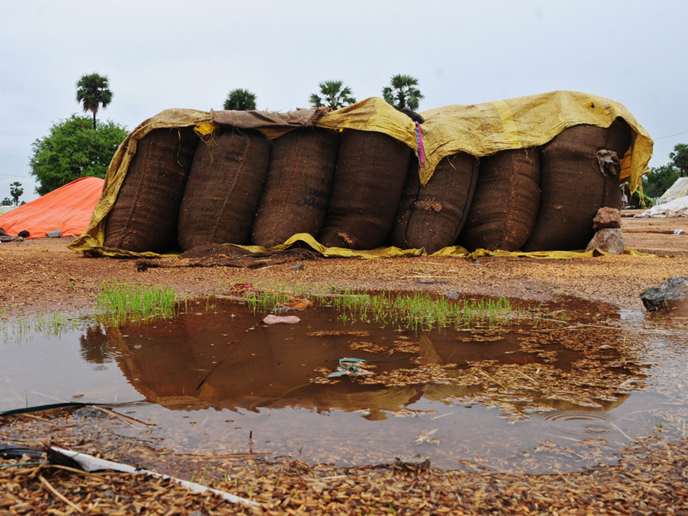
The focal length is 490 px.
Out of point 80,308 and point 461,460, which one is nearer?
point 461,460

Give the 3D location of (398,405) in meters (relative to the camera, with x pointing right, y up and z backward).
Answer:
(0.19, -0.53, -1.73)

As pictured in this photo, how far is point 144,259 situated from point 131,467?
489 centimetres

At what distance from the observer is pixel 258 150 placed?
21.8ft

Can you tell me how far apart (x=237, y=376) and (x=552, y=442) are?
47.8 inches

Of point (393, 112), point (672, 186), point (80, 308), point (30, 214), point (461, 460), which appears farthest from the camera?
point (672, 186)

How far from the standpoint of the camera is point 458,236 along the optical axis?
717 cm

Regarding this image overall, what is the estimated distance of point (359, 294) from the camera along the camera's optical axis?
4.01 m

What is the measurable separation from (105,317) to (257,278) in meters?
1.87

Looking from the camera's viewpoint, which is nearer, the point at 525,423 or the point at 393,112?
the point at 525,423

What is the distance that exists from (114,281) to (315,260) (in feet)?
8.20

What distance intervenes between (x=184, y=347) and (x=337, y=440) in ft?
4.15

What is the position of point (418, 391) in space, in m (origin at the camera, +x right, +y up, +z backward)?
(0.29, -0.51, -1.87)

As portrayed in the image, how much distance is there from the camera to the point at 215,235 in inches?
251

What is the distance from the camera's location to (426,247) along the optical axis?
6.66 metres

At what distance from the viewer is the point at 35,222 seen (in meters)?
11.7

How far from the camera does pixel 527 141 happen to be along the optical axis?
22.3ft

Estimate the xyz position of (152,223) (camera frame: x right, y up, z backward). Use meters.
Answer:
(-2.57, 0.47, -6.54)

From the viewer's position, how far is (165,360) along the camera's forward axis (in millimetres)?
2221

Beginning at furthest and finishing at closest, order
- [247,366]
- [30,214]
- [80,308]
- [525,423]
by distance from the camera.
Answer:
[30,214], [80,308], [247,366], [525,423]

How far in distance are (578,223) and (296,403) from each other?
643 cm

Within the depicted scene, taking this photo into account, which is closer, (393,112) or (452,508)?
(452,508)

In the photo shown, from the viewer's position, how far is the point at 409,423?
1.58 meters
